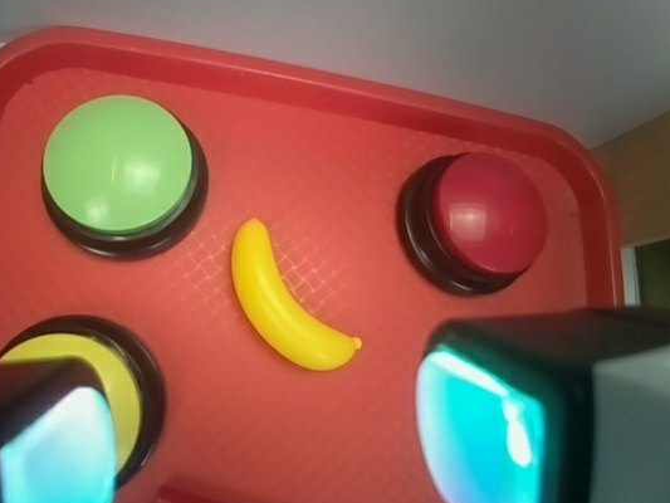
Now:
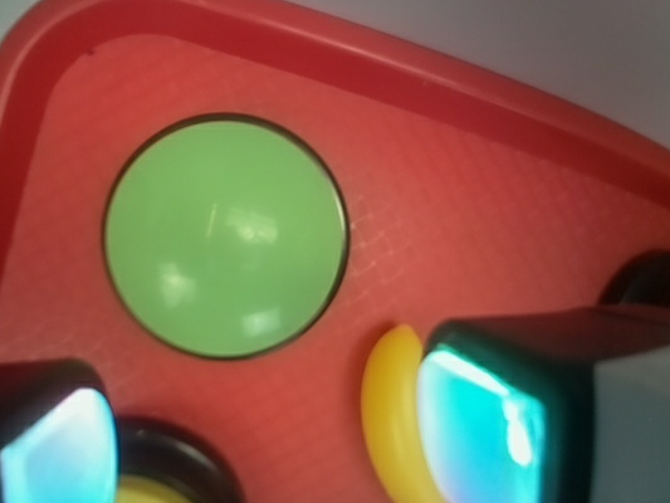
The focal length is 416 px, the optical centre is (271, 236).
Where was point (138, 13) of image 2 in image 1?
[60, 54]
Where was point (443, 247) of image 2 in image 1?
[281, 177]
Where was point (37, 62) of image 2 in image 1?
out of view
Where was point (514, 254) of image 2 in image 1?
[333, 177]
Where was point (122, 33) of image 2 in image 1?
[50, 69]
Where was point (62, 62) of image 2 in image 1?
[11, 89]
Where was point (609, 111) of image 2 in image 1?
[374, 76]
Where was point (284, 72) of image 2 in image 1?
[158, 82]
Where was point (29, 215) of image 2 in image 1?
out of view
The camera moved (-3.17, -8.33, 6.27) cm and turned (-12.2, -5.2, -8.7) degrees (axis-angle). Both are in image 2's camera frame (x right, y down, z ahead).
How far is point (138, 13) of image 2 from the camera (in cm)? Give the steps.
Same point in image 1: (60, 54)
Lens distortion: too large to triangulate
Estimated depth ≈ 14.2 cm
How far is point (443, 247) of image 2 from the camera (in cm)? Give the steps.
Same point in image 1: (281, 177)
Lens distortion: small
Without the rotation = (281, 177) rotated by (12.2, 5.2, 8.7) degrees = (337, 87)
Disparity in y = 87 - 247 = -160 px
Pixels from centre = 87 - 236 = -149 px
Depth = (focal length · move down - pixels from centre · move ahead) / disparity = (416 · (-8.33) - (-149) · 6.27) / (-160) = (-3465.28 - (-934.23)) / (-160) = -2531.05 / (-160) = 15.8 cm
